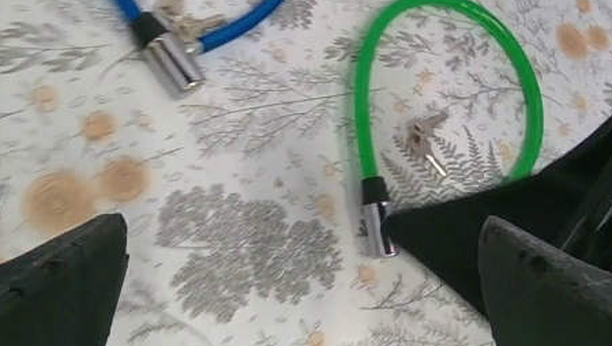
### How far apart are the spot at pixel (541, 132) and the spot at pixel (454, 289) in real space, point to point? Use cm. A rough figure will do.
33cm

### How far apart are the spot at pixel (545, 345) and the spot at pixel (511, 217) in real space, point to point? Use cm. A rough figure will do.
13cm

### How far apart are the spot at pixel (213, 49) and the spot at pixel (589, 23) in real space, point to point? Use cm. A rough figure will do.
41cm

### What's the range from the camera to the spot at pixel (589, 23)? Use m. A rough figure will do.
0.60m

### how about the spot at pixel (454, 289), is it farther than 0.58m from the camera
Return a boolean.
false

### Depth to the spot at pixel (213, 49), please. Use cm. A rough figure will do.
42cm

